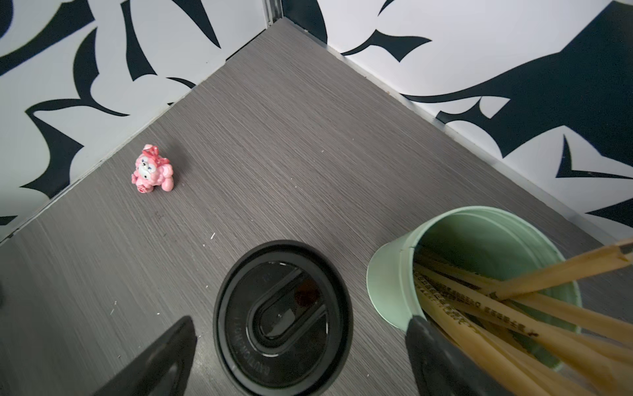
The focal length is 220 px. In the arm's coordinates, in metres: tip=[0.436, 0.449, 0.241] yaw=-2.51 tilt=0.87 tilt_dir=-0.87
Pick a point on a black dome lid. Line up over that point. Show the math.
Black dome lid: at (282, 317)
Going straight down, the gripper lands at: (311, 319)
Gap right in the picture: about -0.017 m
Gap up in the picture: about 0.001 m
Picture right, in the arm's axes = (cos(yaw), sin(yaw)) = (cos(-2.51), sin(-2.51)) = (-0.807, -0.590)
Picture up, in the arm's axes = (-sin(yaw), cos(yaw)) = (0.590, -0.807)
Move = gap right * picture right + gap up * picture up = -0.017 * (-0.807, -0.590) + 0.001 * (0.590, -0.807) = (0.014, 0.009) m
Target = tip + move = (0.436, 0.449) + (0.014, 0.009) = (0.450, 0.458) m
Distance to move = sqrt(0.014^2 + 0.009^2) = 0.017 m
Lined up before moving (within 0.02 m)? 0.017 < 0.02, so yes
